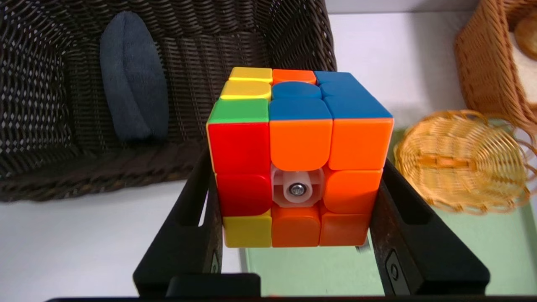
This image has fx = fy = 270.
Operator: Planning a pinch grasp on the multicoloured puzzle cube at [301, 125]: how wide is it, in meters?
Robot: approx. 0.061 m
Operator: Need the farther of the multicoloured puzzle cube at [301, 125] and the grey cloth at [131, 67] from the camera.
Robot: the grey cloth
